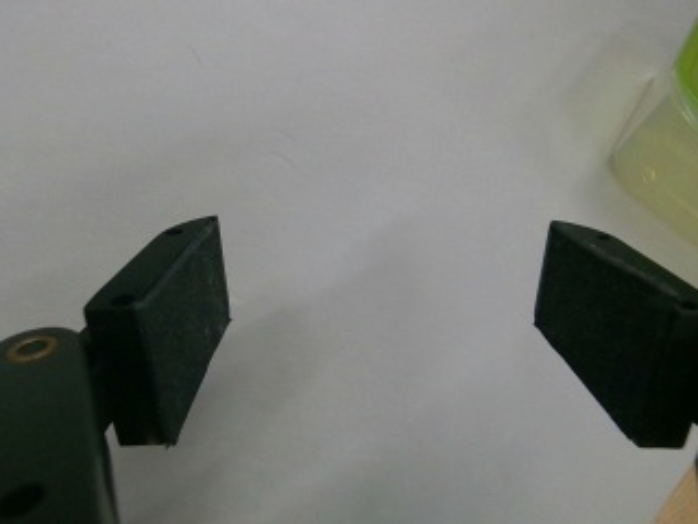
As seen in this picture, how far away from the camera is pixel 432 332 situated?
153 millimetres

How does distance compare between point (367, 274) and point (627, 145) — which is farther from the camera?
point (627, 145)

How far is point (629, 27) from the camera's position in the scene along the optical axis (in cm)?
30.0

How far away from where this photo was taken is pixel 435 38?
0.229 metres

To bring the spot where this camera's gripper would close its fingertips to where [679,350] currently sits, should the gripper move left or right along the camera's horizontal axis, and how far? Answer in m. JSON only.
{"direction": "right", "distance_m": 0.047}

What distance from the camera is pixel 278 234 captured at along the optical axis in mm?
152

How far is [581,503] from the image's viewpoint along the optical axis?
0.464 ft

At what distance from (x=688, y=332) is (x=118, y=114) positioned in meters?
0.162

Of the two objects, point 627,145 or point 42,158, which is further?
point 627,145

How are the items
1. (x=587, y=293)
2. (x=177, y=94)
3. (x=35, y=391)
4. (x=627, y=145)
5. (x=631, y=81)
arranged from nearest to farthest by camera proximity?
(x=35, y=391), (x=587, y=293), (x=177, y=94), (x=627, y=145), (x=631, y=81)

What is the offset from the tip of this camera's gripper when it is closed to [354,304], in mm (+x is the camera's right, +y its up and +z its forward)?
(-4, -18, 41)

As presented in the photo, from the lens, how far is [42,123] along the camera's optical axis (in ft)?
0.472

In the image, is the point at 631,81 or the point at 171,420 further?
the point at 631,81

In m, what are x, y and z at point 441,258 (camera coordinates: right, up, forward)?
(0.033, 0.001, 0.168)

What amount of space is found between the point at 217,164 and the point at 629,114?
0.225 meters

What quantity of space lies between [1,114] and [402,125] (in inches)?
5.40

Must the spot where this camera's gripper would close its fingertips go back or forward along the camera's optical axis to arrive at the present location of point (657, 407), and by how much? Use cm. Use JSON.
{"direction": "back", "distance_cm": 3.0}

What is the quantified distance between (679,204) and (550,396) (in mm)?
120

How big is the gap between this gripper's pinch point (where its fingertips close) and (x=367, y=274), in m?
0.049

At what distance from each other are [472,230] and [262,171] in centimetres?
8.0

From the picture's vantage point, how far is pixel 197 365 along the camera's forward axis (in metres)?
0.087

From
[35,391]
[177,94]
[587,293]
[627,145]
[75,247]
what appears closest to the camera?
[35,391]

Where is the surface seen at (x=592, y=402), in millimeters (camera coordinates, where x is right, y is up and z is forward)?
(83, -48, 160)

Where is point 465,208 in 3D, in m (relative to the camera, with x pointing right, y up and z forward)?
(0.045, 0.021, 0.183)

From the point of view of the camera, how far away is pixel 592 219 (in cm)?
20.5

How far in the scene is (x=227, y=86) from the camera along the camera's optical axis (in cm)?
17.4

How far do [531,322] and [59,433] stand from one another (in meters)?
0.150
